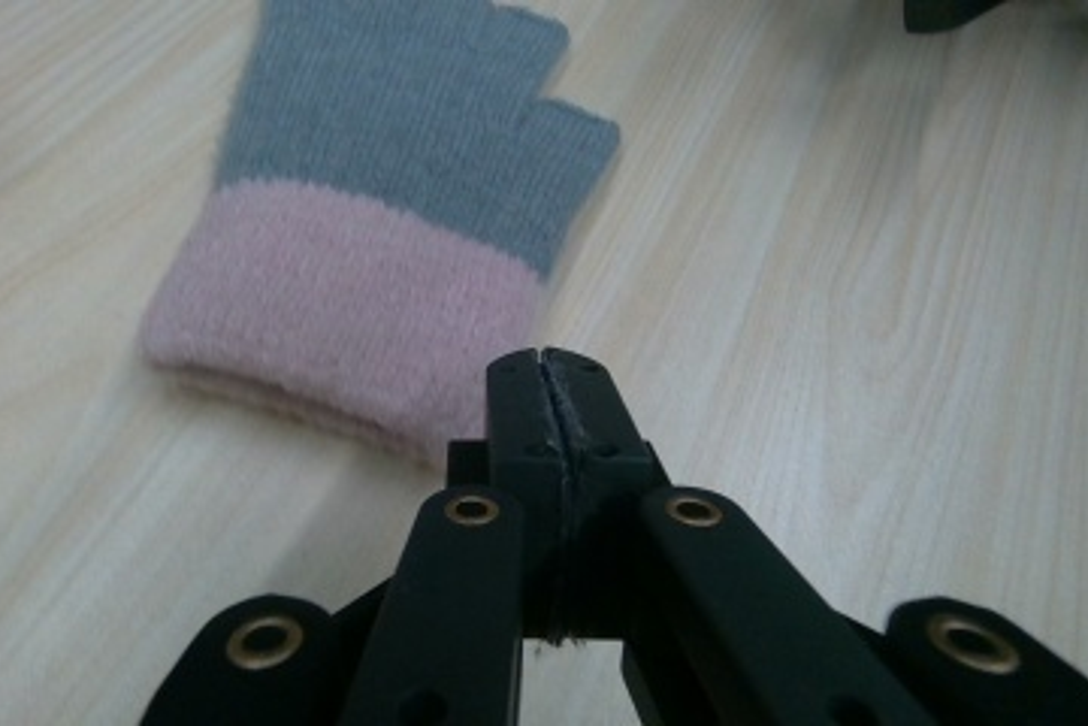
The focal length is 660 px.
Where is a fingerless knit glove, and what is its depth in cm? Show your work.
Pixel: (373, 228)
Edges: (221, 142), (552, 268)
Size in the image = √((552 − 221)² + (268 − 142)²) = 354 px
Physical size ≈ 9.5 cm
Depth = focal length × physical size / size in the image = 660 × 9.5 / 354 = 17.7 cm
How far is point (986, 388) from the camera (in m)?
0.17
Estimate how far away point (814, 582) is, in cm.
14.4
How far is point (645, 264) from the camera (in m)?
0.18
